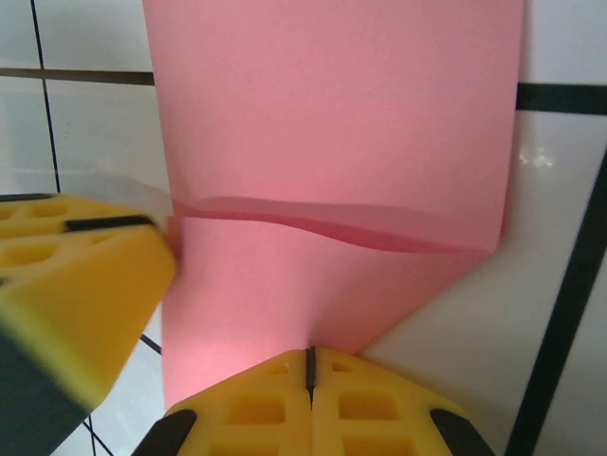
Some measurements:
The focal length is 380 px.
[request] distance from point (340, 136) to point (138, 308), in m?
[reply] 0.063 m.
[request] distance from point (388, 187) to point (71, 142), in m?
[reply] 0.145 m.
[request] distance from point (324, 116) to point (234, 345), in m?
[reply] 0.071 m.
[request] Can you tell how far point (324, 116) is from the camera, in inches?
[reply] 3.1 in.
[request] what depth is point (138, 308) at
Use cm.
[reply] 9.1 cm.
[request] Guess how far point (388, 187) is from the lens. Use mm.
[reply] 73 mm.
